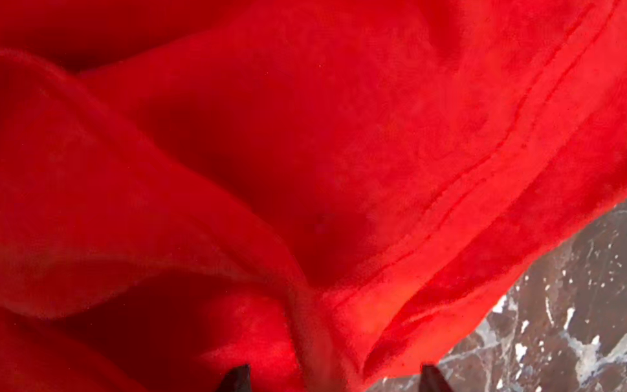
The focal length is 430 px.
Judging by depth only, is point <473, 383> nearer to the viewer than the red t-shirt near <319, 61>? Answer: Nope.
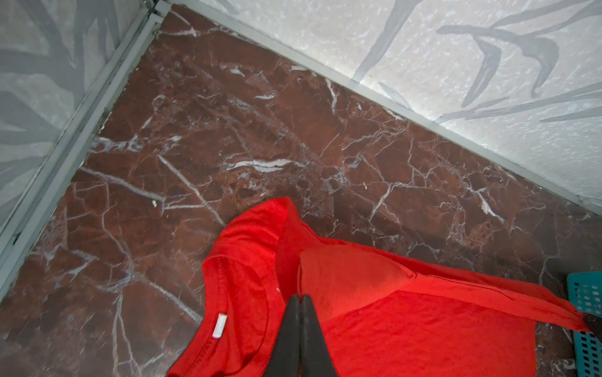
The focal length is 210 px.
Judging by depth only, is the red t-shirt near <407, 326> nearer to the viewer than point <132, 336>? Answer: Nope.
